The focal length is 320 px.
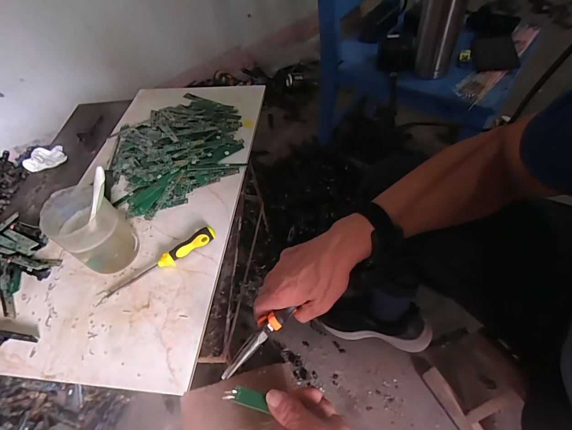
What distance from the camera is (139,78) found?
120.2cm

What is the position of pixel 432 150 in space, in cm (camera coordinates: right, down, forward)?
(45.6, -19.9, 98.2)

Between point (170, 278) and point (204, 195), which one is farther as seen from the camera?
point (204, 195)

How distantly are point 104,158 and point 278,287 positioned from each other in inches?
17.15

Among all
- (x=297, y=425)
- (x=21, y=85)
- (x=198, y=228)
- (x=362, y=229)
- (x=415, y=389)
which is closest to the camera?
(x=297, y=425)

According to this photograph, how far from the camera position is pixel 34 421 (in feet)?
2.314

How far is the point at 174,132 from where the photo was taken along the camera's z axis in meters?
0.555

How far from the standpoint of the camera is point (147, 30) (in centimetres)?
111.5

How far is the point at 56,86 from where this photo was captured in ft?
3.506

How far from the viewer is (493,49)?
2.212 feet

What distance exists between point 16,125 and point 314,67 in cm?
106.5

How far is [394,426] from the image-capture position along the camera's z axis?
2.144ft

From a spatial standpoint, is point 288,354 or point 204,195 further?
point 288,354

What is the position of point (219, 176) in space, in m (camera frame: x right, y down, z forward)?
(-0.112, -0.065, 0.531)

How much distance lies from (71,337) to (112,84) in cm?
107.1

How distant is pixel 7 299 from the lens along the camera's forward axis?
1.374 ft

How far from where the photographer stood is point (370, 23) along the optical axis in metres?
0.704

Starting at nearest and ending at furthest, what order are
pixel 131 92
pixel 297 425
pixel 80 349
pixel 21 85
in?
pixel 297 425
pixel 80 349
pixel 21 85
pixel 131 92

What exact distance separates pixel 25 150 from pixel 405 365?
1383 millimetres

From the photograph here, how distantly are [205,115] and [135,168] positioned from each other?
161mm

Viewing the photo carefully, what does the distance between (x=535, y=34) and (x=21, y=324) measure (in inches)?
39.48

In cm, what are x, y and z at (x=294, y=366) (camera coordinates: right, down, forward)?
(2.0, 35.4, 74.3)

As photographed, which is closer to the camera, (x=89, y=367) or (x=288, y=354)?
(x=89, y=367)
